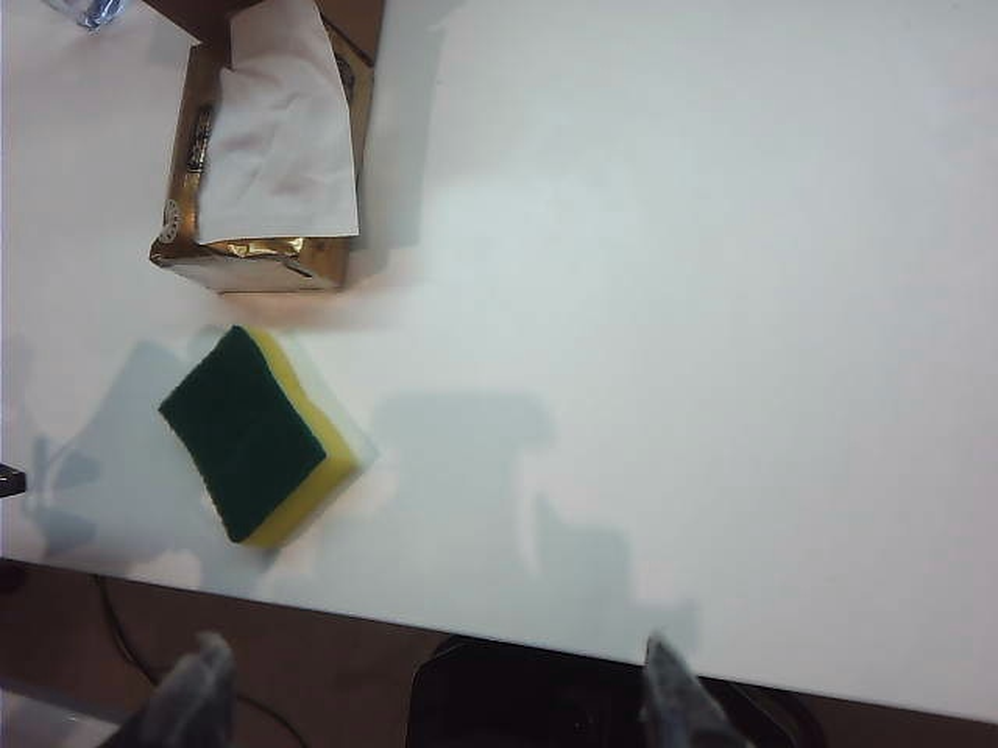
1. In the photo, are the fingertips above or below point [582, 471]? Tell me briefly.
The fingertips appear below point [582, 471] in the photo.
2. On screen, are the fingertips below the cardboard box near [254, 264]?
Yes.
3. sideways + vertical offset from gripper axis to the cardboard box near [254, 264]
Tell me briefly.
It's 13.3 cm left and 6.8 cm down.
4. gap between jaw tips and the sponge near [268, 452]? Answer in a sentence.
The distance separating the sponge near [268, 452] from the fingertips is 30.0 cm.
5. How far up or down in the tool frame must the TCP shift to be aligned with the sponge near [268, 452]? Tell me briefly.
Go 14.9 cm down.
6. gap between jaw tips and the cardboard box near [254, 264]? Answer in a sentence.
The distance separating the cardboard box near [254, 264] from the fingertips is 32.6 cm.
